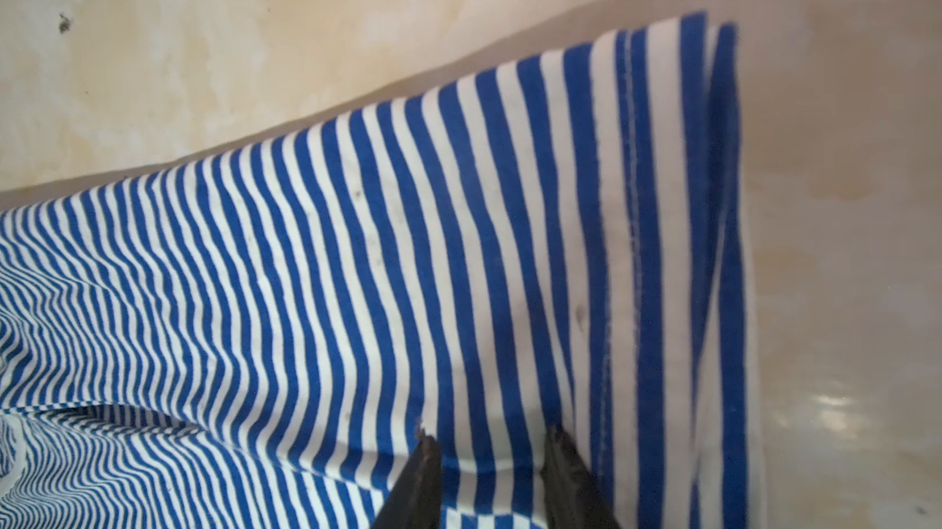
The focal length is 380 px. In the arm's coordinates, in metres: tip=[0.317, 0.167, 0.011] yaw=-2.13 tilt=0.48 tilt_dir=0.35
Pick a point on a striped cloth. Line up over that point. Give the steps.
Striped cloth: at (466, 262)
Spot straight below the gripper: (498, 458)
Offset right in the image ≈ -0.010 m
Offset up in the image ≈ 0.046 m
Image right, in the arm's axes = (cos(yaw), sin(yaw)) = (cos(-2.13), sin(-2.13)) = (-0.531, -0.848)
Image up, in the arm's axes = (-sin(yaw), cos(yaw)) = (0.848, -0.531)
Move = offset right × image right + offset up × image up = -0.010 × (-0.531, -0.848) + 0.046 × (0.848, -0.531) = (0.044, -0.016) m
Goal = tip + move = (0.317, 0.167) + (0.044, -0.016) = (0.361, 0.151) m
Length of the move = √(0.044² + (-0.016)²) = 0.047 m
Lined up before moving (within 0.02 m)? 0.047 ≥ 0.02, so no
